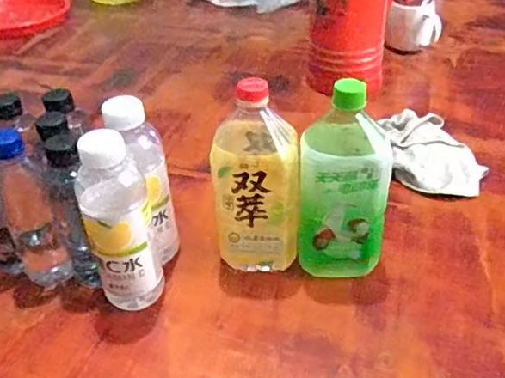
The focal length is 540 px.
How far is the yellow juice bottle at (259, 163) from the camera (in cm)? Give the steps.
Edge pixels: (254, 77), (254, 272)
Physical size ≈ 20.9 cm
Size in pixels = 272 - 77 = 195 px
Depth = focal length · physical size / size in pixels = 540 · 20.9 / 195 = 57.9 cm
